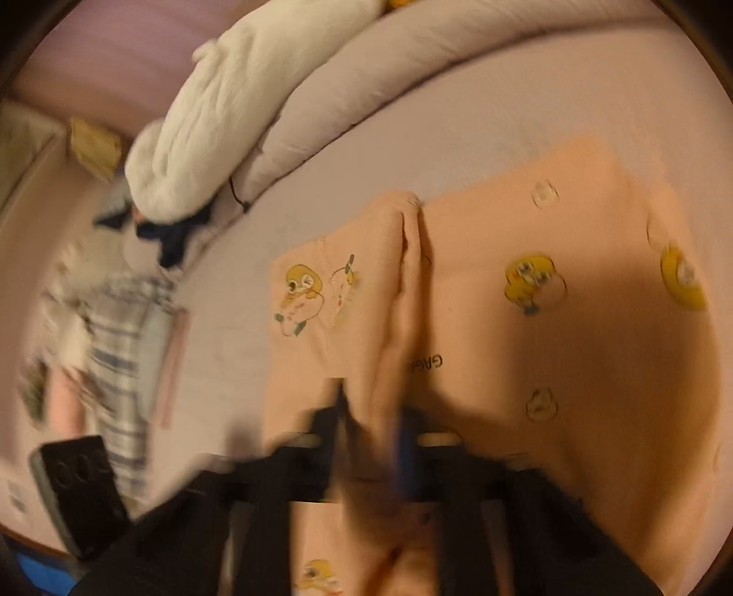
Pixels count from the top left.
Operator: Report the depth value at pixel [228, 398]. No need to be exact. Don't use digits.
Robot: Two hundred eighty-six millimetres.
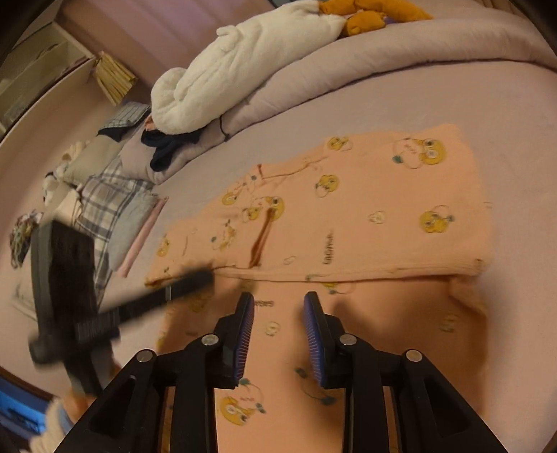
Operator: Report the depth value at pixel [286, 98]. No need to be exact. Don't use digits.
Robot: Three hundred ninety-five millimetres.
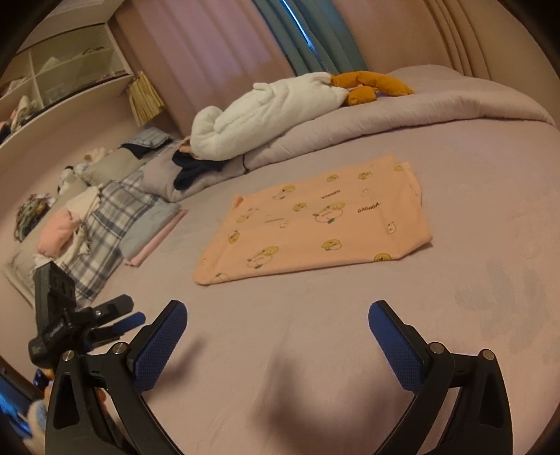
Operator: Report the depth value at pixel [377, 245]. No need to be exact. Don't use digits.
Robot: Two hundred twenty-seven millimetres.
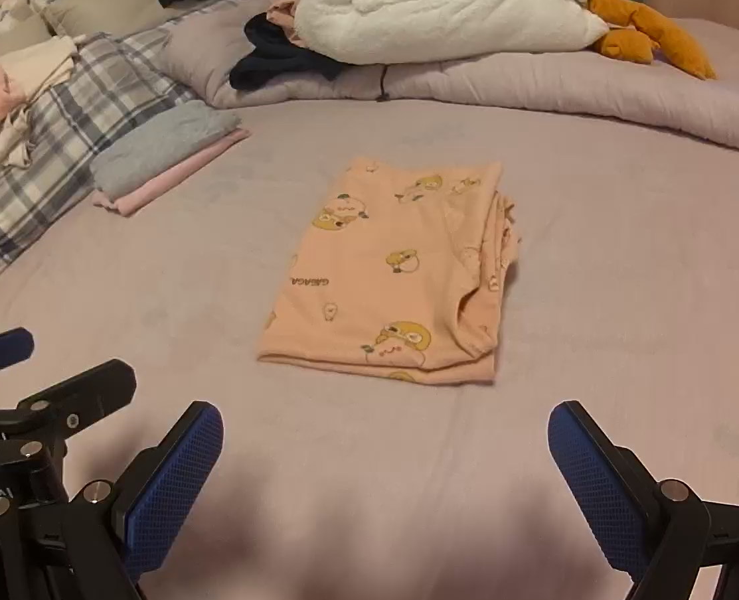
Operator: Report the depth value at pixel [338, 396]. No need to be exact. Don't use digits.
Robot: Two hundred sixty-eight millimetres.
